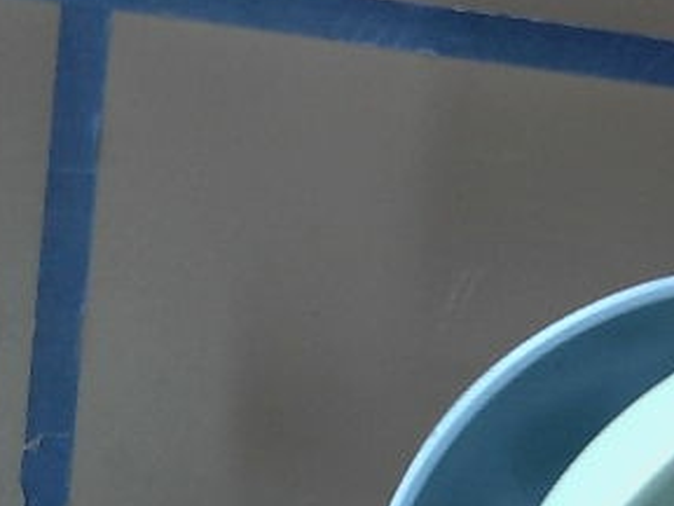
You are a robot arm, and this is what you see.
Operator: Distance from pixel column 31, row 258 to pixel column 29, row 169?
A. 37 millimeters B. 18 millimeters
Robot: B
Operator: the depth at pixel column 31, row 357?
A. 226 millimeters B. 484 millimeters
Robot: A
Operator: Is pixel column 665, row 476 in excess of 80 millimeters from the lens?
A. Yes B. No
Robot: A
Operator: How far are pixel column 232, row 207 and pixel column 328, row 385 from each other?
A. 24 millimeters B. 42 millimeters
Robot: B
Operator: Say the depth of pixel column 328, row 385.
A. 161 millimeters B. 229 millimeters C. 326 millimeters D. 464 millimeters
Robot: B
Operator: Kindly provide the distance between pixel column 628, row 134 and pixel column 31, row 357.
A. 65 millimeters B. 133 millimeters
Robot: B
